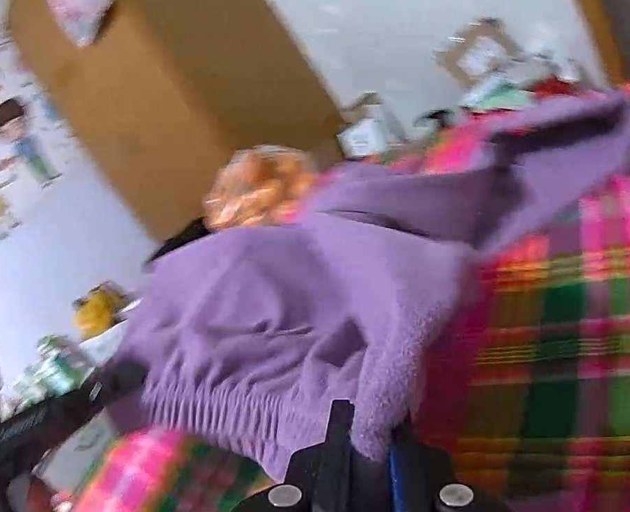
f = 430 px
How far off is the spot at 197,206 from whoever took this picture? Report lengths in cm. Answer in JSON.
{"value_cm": 150}
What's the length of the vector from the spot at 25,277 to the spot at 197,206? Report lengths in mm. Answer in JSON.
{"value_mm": 793}
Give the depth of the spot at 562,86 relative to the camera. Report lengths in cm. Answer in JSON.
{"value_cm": 93}
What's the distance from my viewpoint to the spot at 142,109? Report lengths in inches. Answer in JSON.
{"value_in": 50}
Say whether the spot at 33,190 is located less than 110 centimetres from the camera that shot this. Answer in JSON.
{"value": false}
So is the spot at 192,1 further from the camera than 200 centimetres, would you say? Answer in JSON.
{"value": false}
